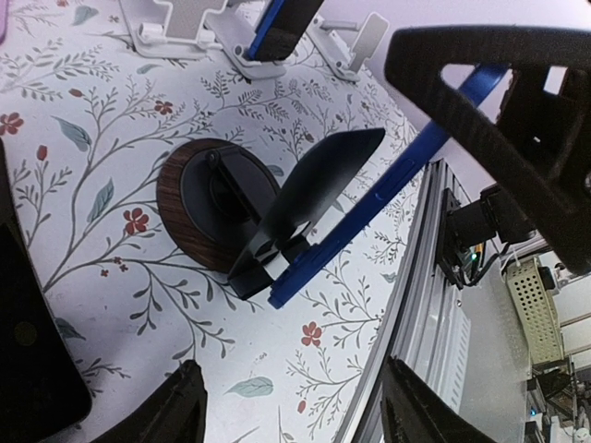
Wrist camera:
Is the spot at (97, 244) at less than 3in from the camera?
no
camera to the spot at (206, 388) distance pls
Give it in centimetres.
14cm
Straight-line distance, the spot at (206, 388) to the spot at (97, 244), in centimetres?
9cm
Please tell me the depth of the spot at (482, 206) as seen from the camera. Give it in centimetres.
39cm
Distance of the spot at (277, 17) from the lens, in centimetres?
22cm
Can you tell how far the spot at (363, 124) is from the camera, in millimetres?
394mm
